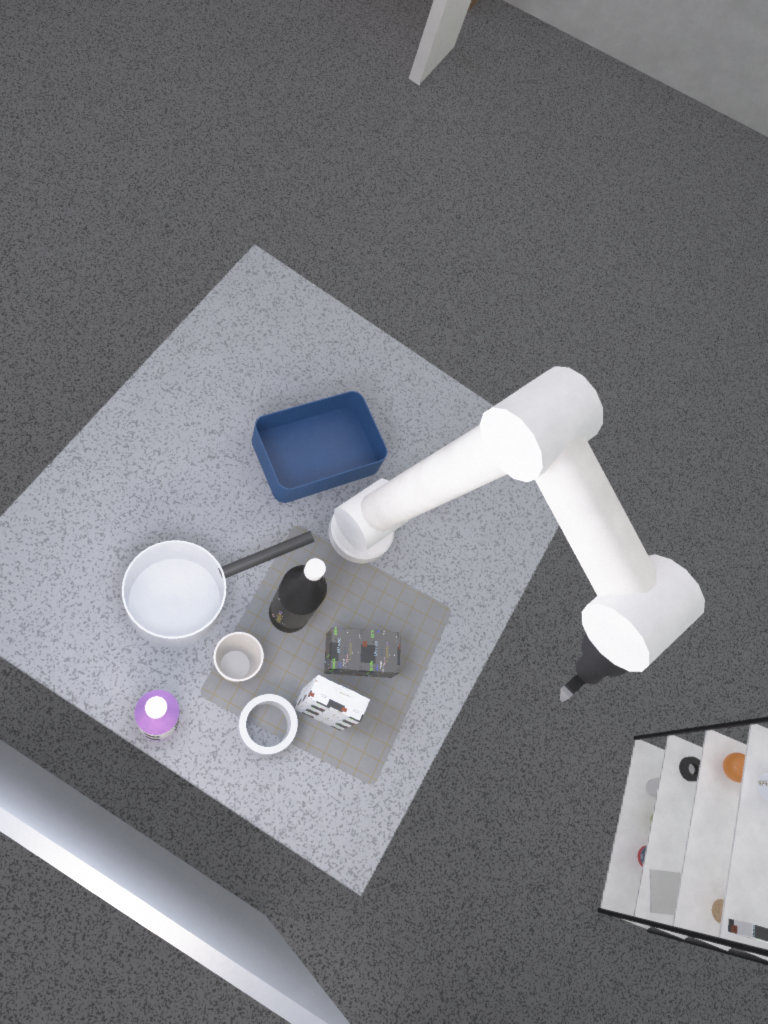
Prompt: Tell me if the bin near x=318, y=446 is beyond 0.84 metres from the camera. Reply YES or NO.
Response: YES.

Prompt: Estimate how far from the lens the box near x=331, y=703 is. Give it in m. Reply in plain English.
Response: The box near x=331, y=703 sits about 1.23 metres away.

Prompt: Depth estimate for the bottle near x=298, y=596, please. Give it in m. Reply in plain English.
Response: About 1.23 metres from the camera.

